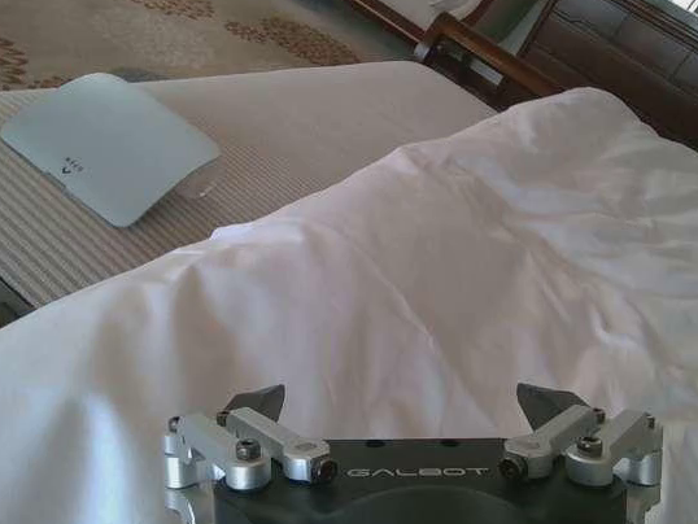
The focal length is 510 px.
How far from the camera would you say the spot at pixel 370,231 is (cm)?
34.5 centimetres
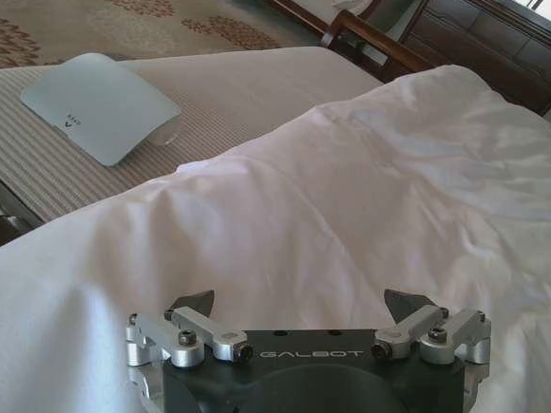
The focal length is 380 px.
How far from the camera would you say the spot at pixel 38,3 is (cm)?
168.9 centimetres
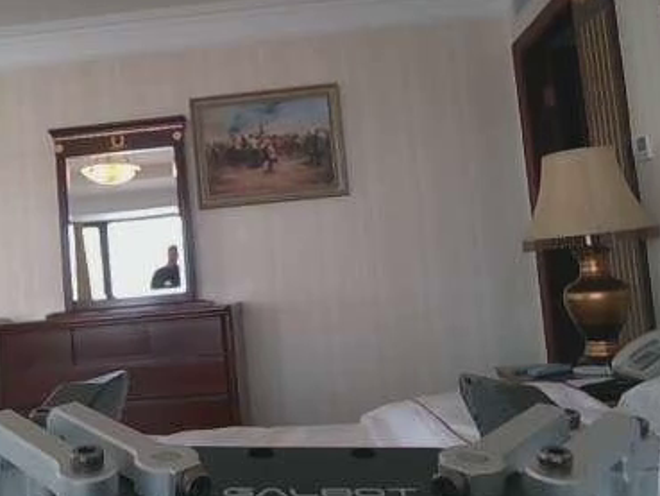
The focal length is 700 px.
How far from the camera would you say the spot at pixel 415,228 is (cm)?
359.1 centimetres
